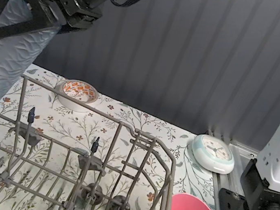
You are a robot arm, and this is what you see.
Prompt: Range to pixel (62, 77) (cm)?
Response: around 72.6 centimeters

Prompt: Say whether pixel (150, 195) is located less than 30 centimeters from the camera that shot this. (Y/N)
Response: N

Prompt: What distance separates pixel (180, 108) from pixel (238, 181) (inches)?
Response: around 9.2 inches

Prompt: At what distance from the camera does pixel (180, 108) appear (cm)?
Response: around 76.8 centimeters

